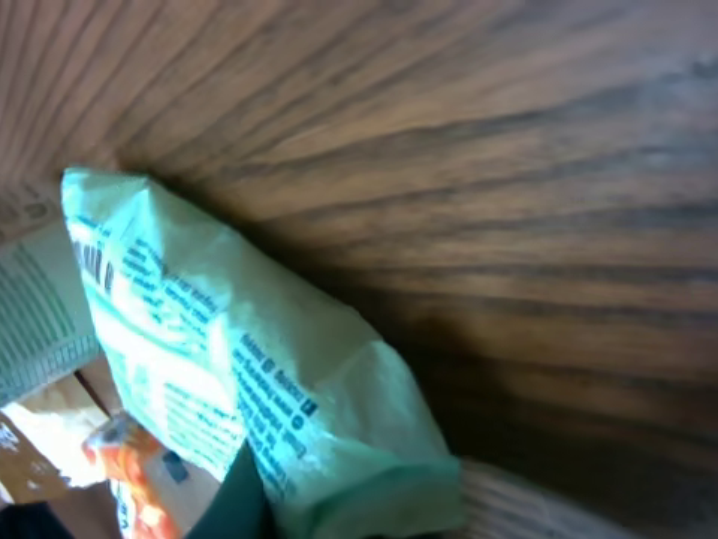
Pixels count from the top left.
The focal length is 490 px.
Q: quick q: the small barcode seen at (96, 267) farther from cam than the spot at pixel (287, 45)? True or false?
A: true
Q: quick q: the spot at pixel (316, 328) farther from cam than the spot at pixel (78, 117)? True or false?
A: false
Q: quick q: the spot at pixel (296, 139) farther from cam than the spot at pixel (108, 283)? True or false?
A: false
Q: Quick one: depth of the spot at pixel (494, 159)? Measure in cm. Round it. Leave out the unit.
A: 7
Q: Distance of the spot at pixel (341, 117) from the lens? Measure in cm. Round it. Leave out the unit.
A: 8
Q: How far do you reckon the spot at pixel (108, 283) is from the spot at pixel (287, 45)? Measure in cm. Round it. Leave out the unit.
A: 7
